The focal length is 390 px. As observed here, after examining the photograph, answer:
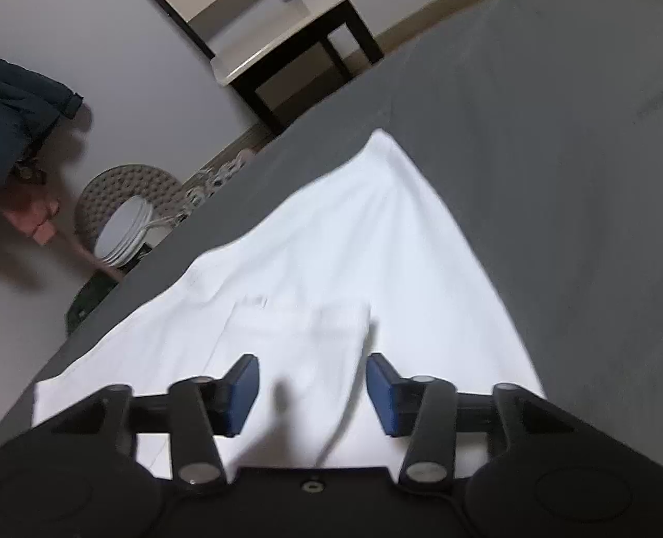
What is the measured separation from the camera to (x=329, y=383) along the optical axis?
6.10 inches

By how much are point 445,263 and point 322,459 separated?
0.09m

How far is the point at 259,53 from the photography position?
31.22 inches

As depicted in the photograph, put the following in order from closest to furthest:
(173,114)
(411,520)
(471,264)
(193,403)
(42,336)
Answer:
(411,520)
(193,403)
(471,264)
(42,336)
(173,114)

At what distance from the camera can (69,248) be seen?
4.270 ft

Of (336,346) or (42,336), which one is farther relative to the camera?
(42,336)

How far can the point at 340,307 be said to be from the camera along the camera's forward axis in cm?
17.3

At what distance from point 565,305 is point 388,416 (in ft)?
0.26

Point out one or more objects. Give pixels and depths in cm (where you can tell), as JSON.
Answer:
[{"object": "pale seat", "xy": [265, 25]}, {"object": "dark grey bed cover", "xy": [592, 145], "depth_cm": 14.7}, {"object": "round wicker basket", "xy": [98, 193], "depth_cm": 125.2}]

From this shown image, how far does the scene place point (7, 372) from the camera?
809 mm

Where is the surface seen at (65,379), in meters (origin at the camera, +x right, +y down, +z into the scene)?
(-0.244, 0.103, 0.287)

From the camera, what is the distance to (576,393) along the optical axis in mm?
104

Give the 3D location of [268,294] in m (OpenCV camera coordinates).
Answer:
(-0.033, 0.014, 0.204)

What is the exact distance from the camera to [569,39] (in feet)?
0.63

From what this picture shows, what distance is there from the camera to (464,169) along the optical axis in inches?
7.17

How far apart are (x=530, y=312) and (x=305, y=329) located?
3.89 inches

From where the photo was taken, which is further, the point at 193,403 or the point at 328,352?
the point at 328,352

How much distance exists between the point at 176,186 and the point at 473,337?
1.44 meters
